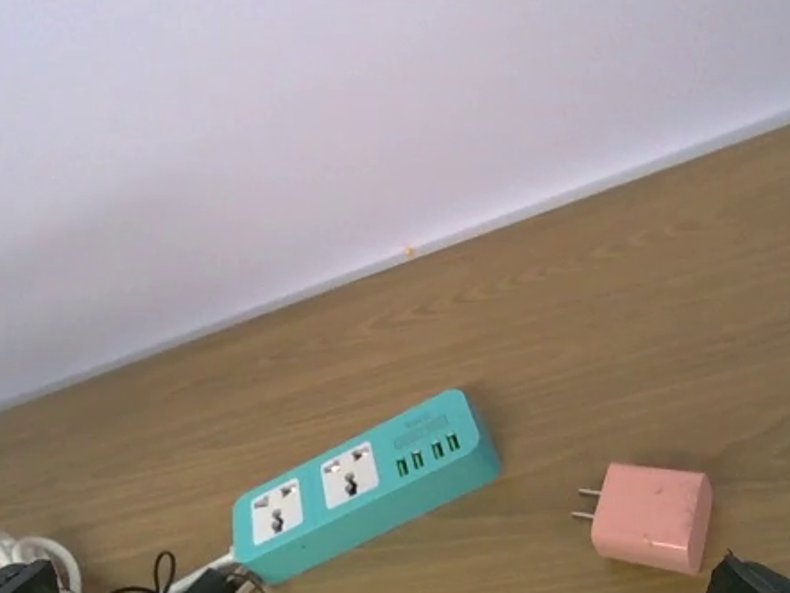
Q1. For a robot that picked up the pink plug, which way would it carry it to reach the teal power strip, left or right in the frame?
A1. left

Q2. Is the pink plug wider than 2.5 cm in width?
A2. yes

